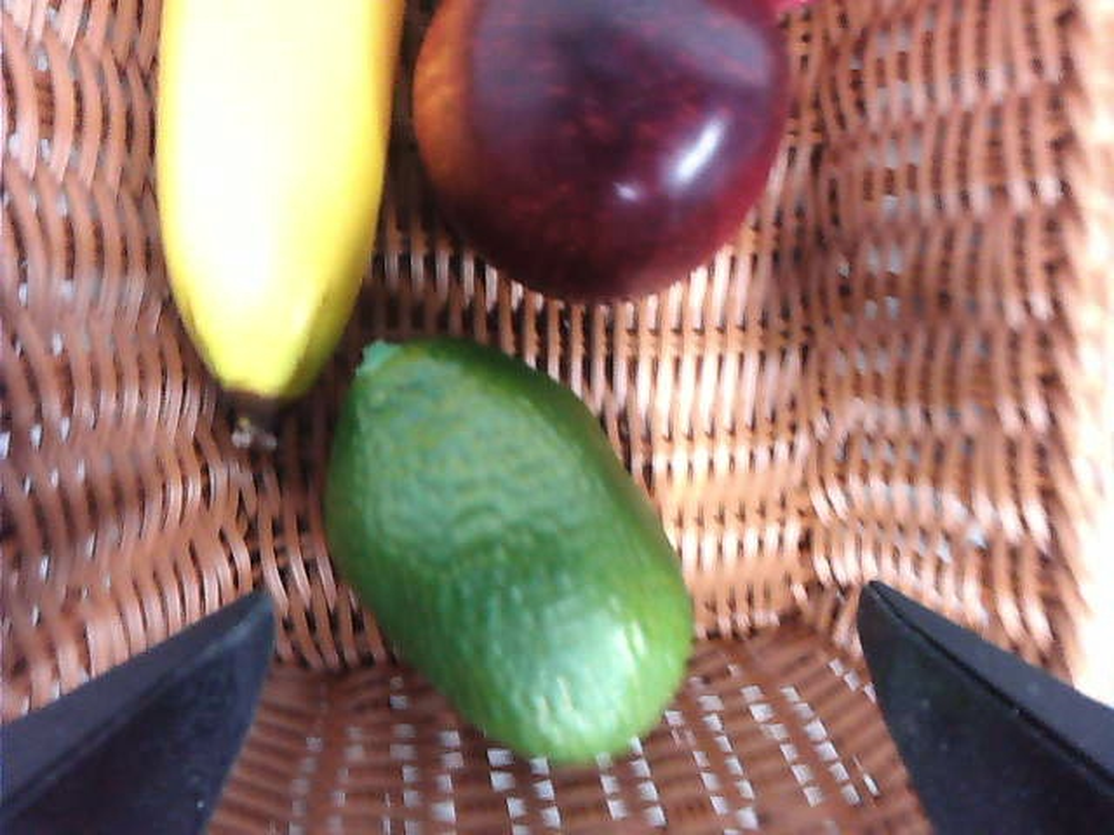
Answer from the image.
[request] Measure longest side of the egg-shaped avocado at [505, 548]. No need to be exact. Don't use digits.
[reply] three inches
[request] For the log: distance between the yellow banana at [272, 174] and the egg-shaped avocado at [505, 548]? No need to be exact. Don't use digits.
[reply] three inches
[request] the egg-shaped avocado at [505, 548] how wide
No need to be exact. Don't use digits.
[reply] two inches
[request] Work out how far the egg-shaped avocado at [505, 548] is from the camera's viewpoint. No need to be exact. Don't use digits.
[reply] five inches
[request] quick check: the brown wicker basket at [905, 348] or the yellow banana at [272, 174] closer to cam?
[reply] the yellow banana
